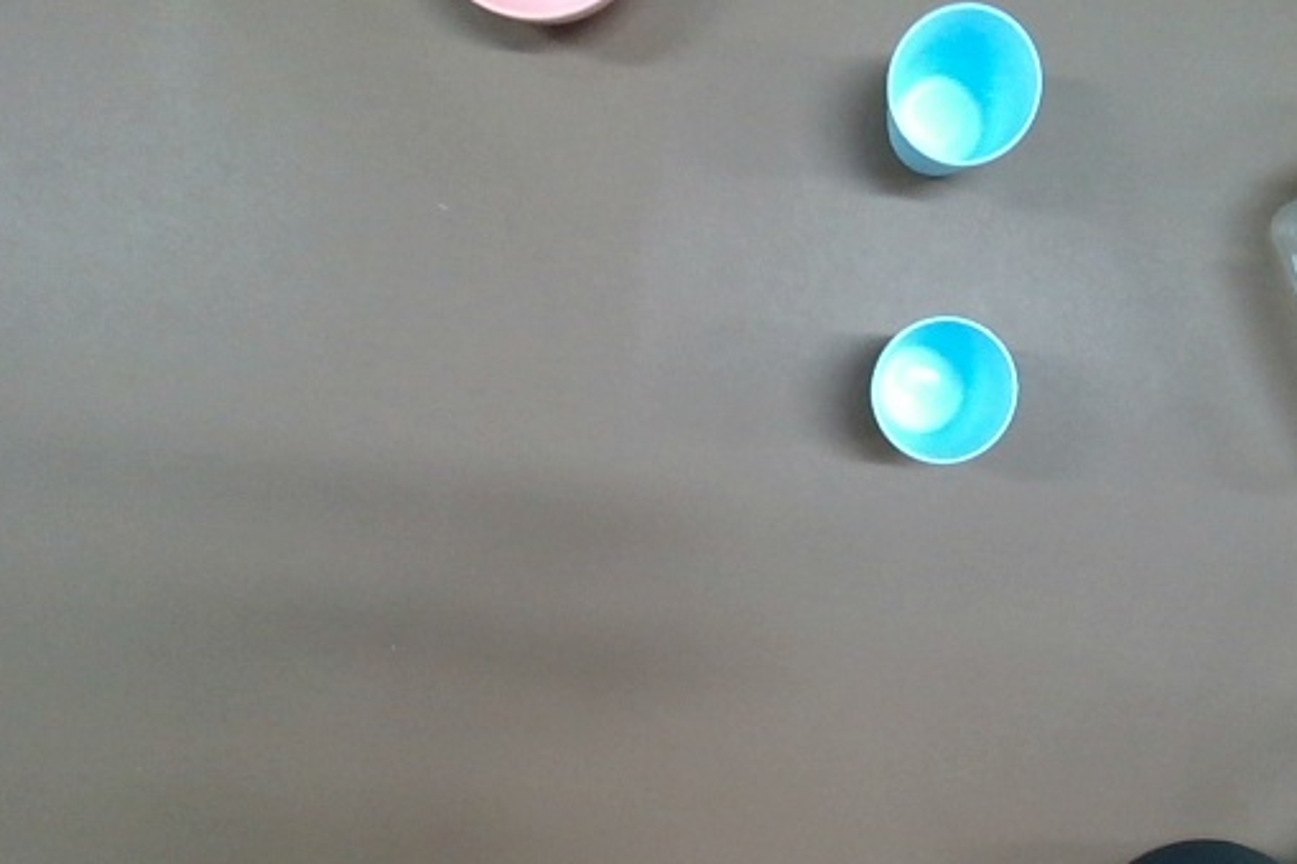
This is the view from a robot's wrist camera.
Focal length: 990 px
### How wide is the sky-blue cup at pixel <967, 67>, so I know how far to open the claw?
That'd be about 0.082 meters.

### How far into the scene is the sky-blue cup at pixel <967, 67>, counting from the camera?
0.548 meters.

